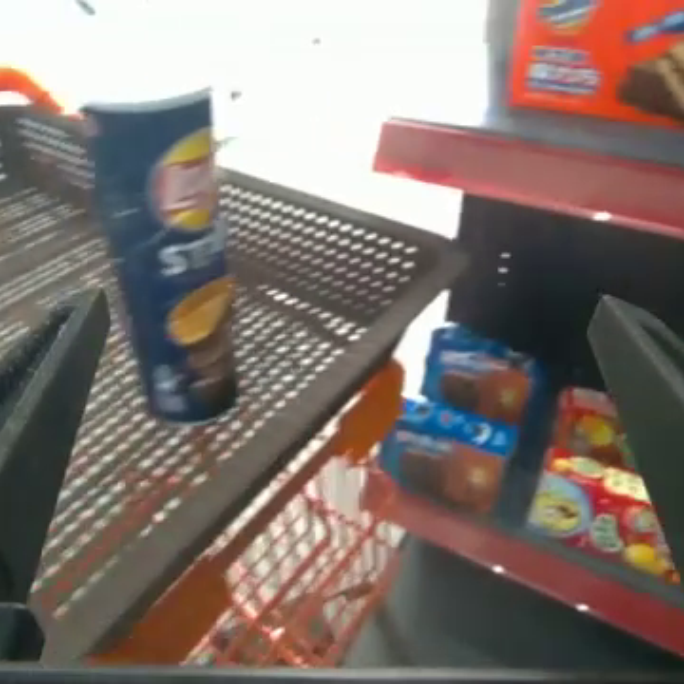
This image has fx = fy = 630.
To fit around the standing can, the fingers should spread 5.5 cm.
